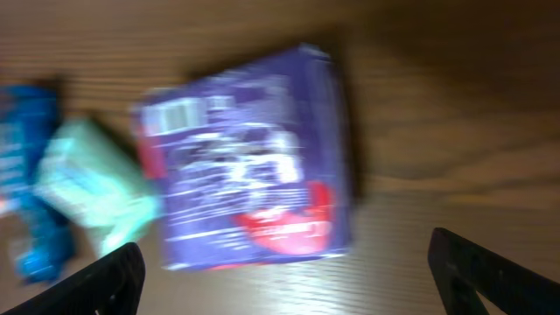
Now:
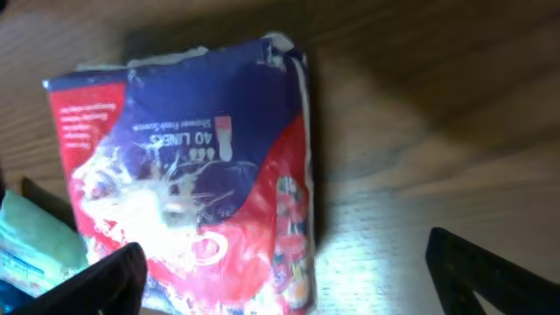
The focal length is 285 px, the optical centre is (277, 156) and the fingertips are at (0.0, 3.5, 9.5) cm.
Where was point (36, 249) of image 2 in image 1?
[96, 172]
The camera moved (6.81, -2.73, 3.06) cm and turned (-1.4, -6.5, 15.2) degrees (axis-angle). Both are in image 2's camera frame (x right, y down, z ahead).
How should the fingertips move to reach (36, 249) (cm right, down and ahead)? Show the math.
Same point in image 1: (96, 172)
Lens distortion: small
With the camera's turn undone = (96, 172) rotated by (1.4, 6.5, -15.2) degrees = (147, 204)
Shift in x = 147 - 36 = 111 px
Pixels from centre = 147 - 277 = -130 px
Depth = (focal length × move right - pixels from centre × move ahead) / shift = (285 × 6.81 - (-130) × 3.06) / 111 = (1940.85 - (-397.8)) / 111 = 2338.65 / 111 = 21.1 cm
Right of the camera ≈ -18.1 cm
Down from the camera ≈ 7.0 cm
Offset = (right, down, depth) - fingertips = (-18.1, 7.0, 21.1) - (0.0, 3.5, 9.5) = (-18.1, 3.5, 11.6) cm
Between the fingers? no
